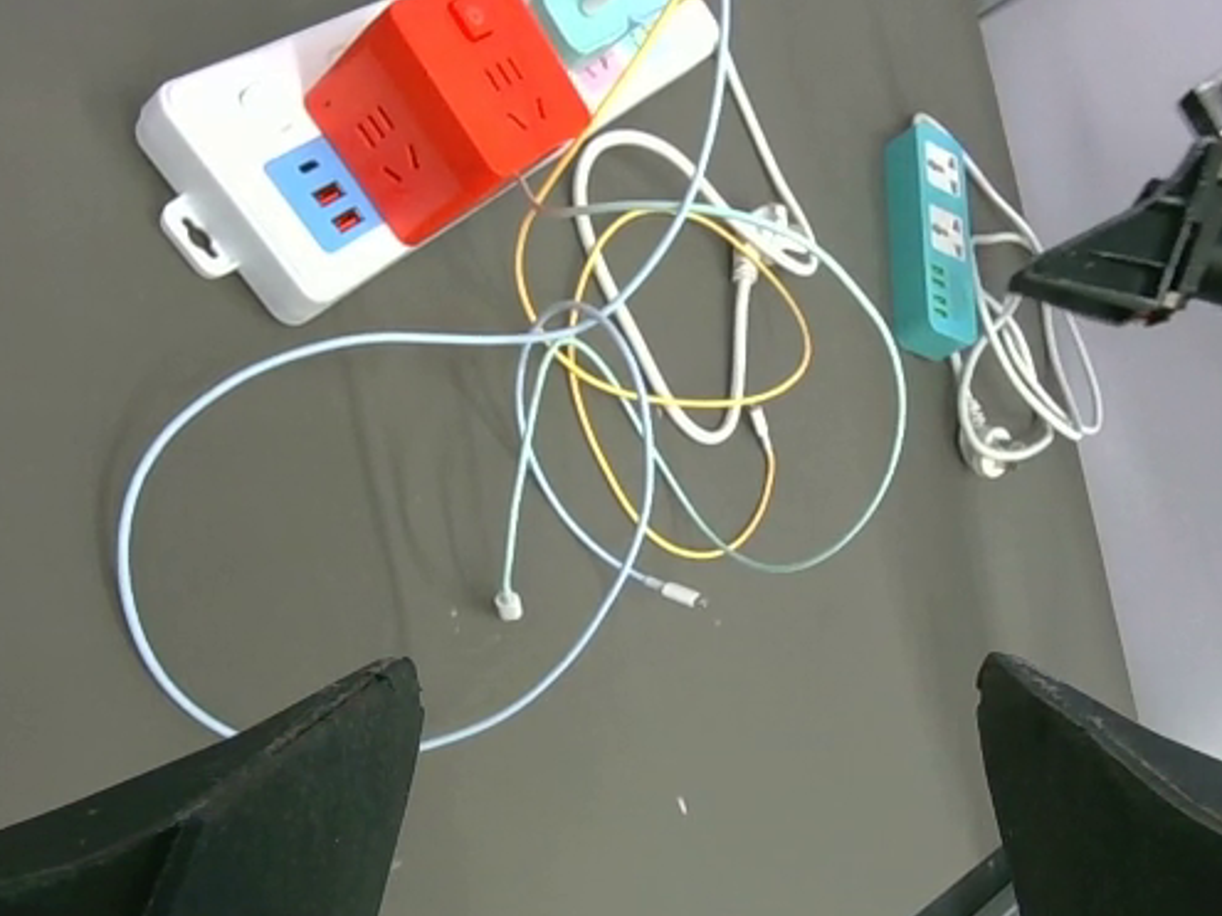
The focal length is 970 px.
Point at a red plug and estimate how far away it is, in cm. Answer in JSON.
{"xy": [448, 97], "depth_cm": 29.6}
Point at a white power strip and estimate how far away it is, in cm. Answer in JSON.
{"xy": [218, 122], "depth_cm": 30.1}
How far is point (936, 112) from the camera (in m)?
0.750
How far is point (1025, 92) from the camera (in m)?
0.890
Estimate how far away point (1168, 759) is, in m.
0.099
